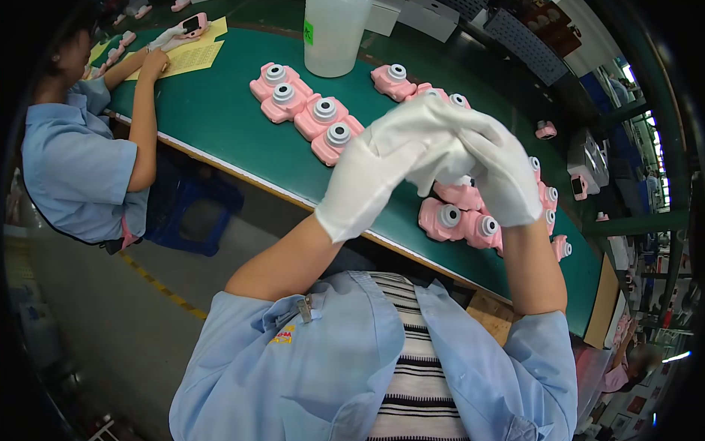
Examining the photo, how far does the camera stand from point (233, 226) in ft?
3.334

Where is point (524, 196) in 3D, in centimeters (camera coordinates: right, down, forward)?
(16.1, -2.5, 17.1)

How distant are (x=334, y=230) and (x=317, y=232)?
1.09 inches

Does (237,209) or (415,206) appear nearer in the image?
(415,206)

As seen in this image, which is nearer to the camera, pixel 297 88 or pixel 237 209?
pixel 297 88

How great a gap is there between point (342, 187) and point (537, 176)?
48.2 centimetres

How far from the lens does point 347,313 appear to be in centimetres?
21.9

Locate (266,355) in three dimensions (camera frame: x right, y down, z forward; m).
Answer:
(-0.075, 0.114, 0.163)

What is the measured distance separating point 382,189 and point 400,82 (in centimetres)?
28.7

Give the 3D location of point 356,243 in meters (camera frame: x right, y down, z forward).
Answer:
(0.011, 0.058, 0.570)

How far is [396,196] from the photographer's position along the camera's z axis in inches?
14.01

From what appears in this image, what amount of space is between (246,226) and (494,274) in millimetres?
1103

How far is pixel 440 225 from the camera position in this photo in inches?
13.09

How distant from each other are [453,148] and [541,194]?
404 mm

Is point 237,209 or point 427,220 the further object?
point 237,209

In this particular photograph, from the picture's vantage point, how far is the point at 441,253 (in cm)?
35.9

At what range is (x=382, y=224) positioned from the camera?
352 millimetres

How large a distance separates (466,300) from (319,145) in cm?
68.3

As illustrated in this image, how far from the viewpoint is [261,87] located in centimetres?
31.5

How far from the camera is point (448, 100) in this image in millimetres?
354

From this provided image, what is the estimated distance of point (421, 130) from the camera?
19.4cm
